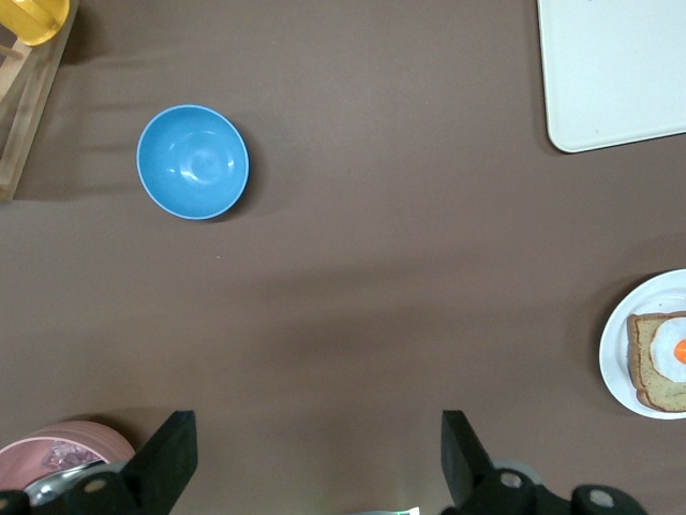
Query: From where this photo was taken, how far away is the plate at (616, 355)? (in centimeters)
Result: Roughly 58.3 cm
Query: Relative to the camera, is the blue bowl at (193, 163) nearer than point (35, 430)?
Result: Yep
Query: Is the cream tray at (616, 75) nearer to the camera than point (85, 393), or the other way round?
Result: The cream tray at (616, 75)
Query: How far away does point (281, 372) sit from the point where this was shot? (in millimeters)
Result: Roughly 603 mm
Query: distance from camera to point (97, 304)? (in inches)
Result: Roughly 22.9 in
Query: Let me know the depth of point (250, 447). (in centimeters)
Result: Roughly 62.7 cm
